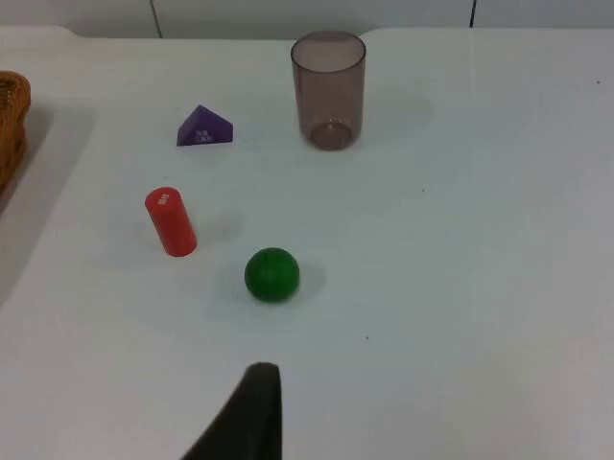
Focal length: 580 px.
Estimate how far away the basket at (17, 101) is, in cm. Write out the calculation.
Actual span ≈ 9.9 cm
Edges: (15, 73), (15, 171)
Span in pixels = 171 - 73 = 98 px
Distance from the camera = focal length * actual span / span in pixels = 580 * 9.9 / 98 = 58.6 cm
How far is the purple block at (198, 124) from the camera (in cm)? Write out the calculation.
Actual span ≈ 5.2 cm
Edges: (181, 126), (230, 122)
Span in pixels = sqrt((230 - 181)^2 + (126 - 122)^2) = 49 px
Distance from the camera = focal length * actual span / span in pixels = 580 * 5.2 / 49 = 61.6 cm
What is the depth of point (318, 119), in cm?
55.8
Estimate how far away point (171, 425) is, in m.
0.404
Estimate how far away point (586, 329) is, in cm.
43.3
